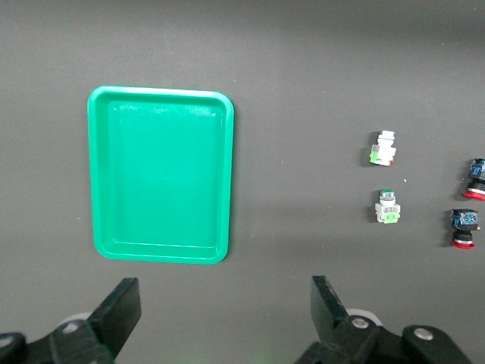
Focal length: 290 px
1. What would you say the width of the green tray is? In inches, please. Return JSON.
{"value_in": 10.5}
2. Find the distance between the green tray and the camera. In inches, please. Return JSON.
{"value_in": 22.3}
